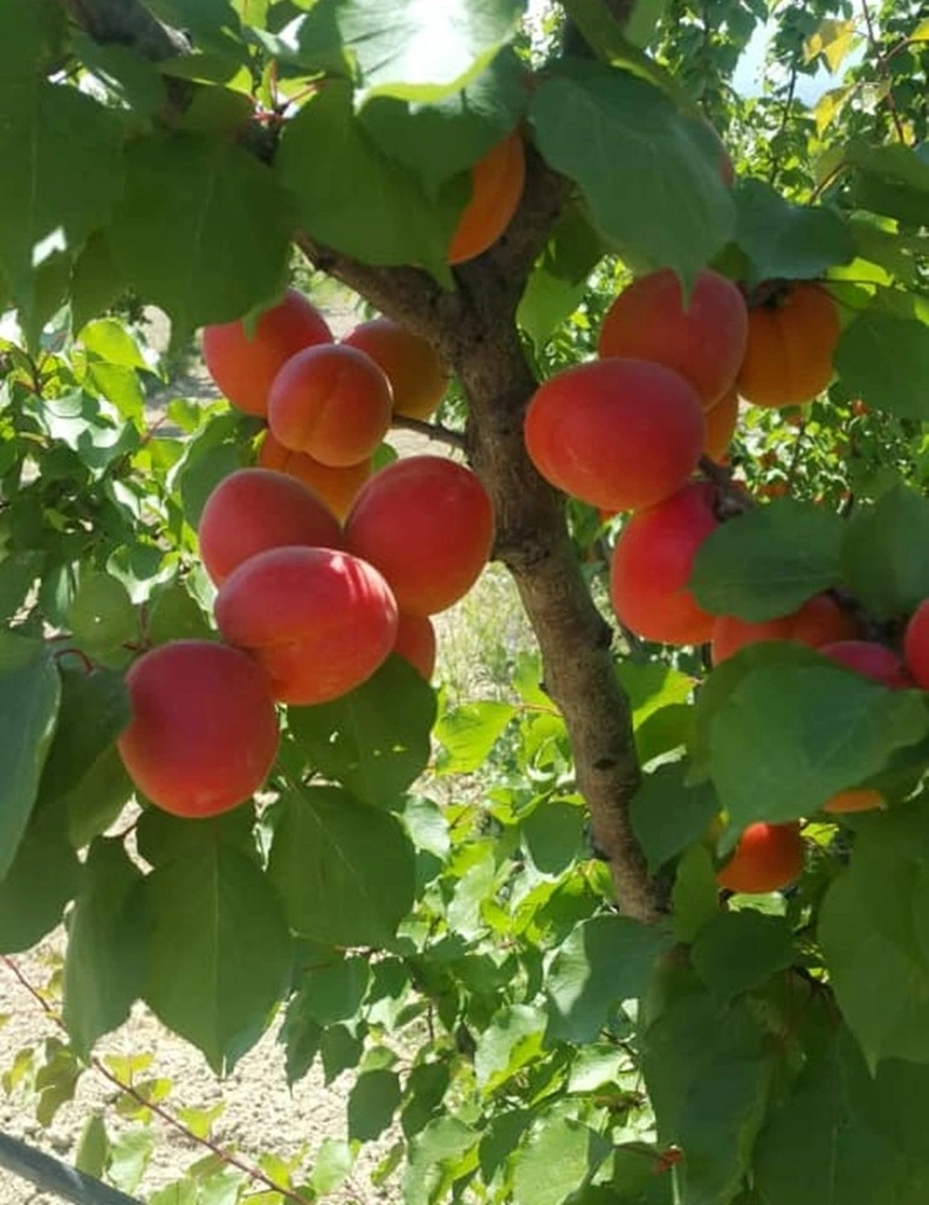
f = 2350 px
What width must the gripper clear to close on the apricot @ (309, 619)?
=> 4.6 cm
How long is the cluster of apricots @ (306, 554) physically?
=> 16.4 cm
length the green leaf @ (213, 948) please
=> 7.0 cm
